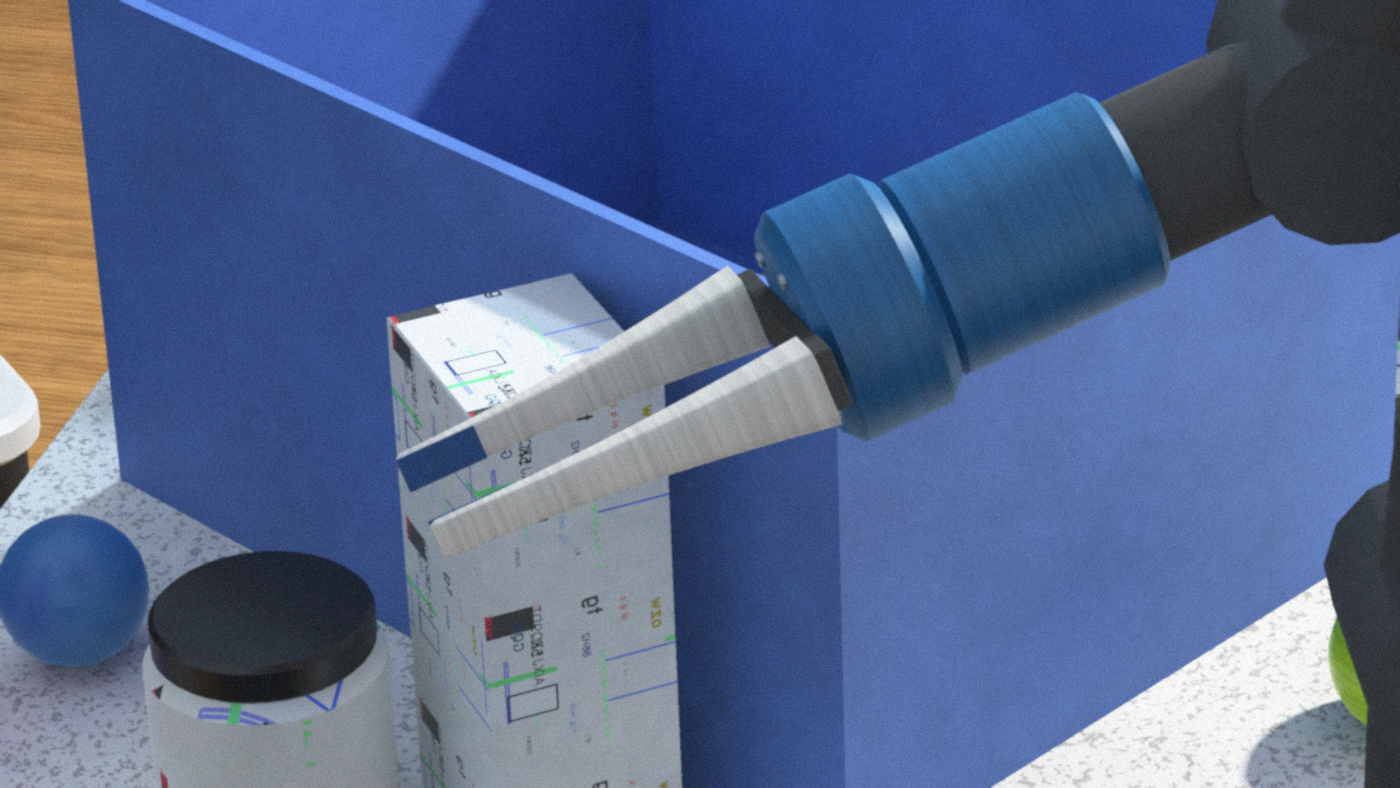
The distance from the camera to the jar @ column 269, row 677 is 1.6m.
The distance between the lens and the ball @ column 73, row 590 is 1.8m.
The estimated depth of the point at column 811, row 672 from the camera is 1.6m.
